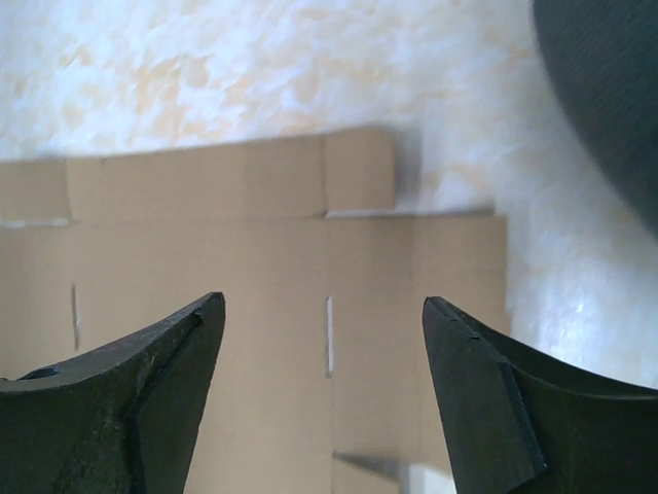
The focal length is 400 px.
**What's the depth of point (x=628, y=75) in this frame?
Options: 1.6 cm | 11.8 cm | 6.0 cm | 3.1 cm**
11.8 cm

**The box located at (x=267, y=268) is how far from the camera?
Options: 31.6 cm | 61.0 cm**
31.6 cm

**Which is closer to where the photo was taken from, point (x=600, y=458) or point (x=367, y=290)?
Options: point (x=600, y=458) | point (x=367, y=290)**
point (x=600, y=458)

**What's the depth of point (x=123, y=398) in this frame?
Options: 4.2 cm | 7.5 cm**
7.5 cm

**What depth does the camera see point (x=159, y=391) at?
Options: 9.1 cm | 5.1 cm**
9.1 cm

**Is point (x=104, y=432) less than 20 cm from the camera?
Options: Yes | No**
Yes

